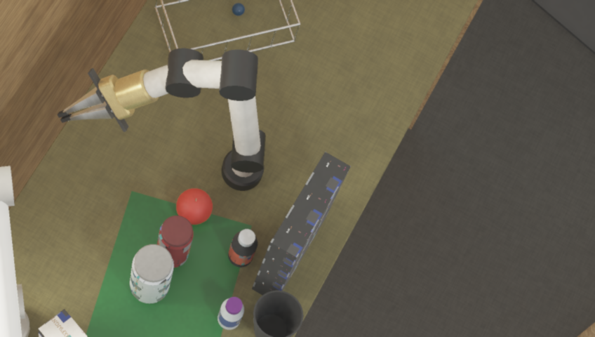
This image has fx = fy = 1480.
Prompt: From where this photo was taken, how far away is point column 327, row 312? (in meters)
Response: It's roughly 3.80 meters from the lens.

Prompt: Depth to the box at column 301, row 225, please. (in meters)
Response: The depth is 2.56 meters.

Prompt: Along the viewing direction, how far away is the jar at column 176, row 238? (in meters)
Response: About 2.67 meters.

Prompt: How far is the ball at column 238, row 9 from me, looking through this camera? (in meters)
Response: Maybe 2.98 meters.

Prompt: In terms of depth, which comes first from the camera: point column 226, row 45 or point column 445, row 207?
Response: That would be point column 226, row 45.

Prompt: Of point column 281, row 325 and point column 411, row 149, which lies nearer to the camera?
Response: Point column 281, row 325 is nearer the lens.

